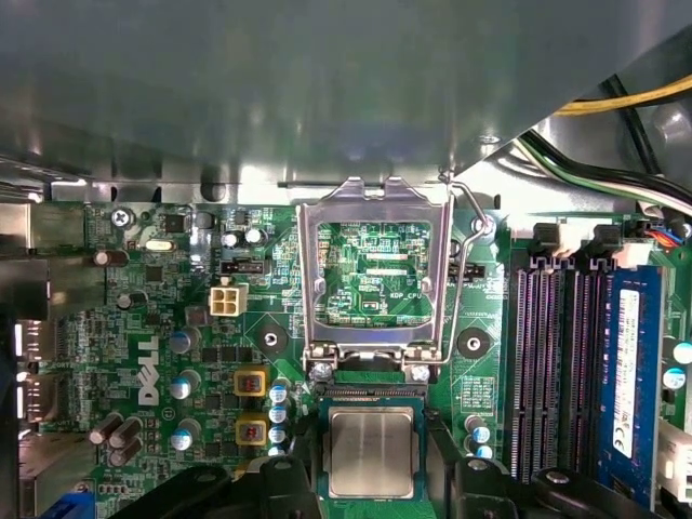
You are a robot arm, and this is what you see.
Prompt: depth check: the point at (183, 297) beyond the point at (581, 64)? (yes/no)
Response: Yes.

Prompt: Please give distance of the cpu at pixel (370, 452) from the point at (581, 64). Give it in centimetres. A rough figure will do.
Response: 14cm.

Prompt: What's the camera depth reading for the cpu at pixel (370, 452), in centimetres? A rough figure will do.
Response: 15cm.

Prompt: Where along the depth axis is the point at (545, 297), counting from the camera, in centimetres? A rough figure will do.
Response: 15cm.

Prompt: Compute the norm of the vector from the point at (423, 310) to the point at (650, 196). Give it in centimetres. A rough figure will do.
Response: 9cm.

